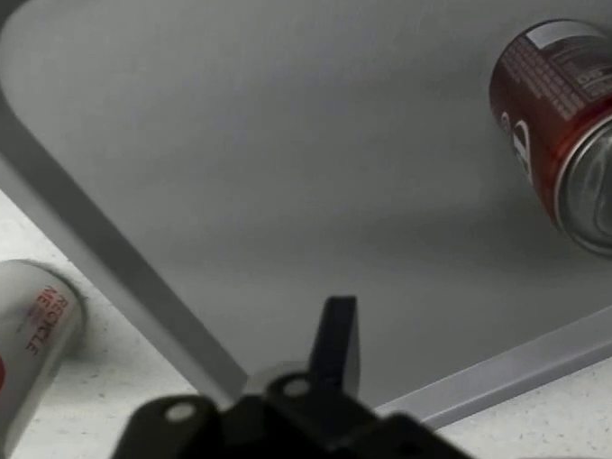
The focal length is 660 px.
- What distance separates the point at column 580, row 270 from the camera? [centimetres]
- Roughly 32.8 cm.
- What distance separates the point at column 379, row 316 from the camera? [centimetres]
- Roughly 35.0 cm.
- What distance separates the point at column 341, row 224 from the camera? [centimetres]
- Roughly 32.2 cm.
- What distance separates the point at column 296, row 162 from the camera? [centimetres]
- Roughly 30.7 cm.
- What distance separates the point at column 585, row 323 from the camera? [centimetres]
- Roughly 34.2 cm.
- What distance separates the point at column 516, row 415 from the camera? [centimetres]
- Roughly 38.6 cm.
